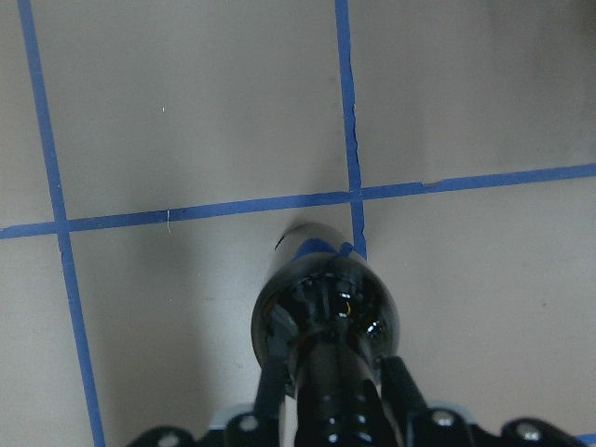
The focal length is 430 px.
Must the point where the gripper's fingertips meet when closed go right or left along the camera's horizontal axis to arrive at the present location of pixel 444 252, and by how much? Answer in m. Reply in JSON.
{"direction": "right", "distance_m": 0.107}

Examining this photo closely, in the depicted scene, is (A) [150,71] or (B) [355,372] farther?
(A) [150,71]

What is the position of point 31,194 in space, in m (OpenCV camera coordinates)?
(-0.219, -0.021, 0.345)

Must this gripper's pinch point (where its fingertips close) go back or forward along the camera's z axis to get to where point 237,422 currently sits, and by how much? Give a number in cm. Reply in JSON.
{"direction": "back", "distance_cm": 4.8}

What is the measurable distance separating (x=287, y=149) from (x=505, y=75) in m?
0.182

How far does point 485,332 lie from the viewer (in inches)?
14.50

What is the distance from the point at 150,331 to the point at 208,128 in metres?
0.176

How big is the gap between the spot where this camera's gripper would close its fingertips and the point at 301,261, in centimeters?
6.6

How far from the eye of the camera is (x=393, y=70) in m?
0.337

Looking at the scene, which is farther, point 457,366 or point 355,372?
point 457,366

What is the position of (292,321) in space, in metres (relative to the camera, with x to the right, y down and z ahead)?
(-0.005, 0.044, 0.186)

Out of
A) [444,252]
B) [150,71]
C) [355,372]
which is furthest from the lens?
[444,252]

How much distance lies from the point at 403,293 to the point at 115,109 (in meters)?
0.277

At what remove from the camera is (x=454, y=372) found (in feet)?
1.223

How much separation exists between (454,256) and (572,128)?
0.139 metres

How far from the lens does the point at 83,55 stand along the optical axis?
332 mm

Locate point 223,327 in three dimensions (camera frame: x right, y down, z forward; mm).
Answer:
(-68, 90, 363)

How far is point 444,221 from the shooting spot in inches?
13.95

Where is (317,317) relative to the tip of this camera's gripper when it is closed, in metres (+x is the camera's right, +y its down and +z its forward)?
(-0.005, -0.019, 0.021)

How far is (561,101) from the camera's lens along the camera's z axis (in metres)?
0.343

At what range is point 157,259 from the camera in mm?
355

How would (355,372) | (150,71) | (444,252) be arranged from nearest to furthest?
(355,372)
(150,71)
(444,252)

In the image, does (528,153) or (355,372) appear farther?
(528,153)

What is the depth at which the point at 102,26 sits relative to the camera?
329 mm

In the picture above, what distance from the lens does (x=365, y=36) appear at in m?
0.333

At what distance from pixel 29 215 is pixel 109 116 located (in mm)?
105

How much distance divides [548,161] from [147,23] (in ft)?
1.103
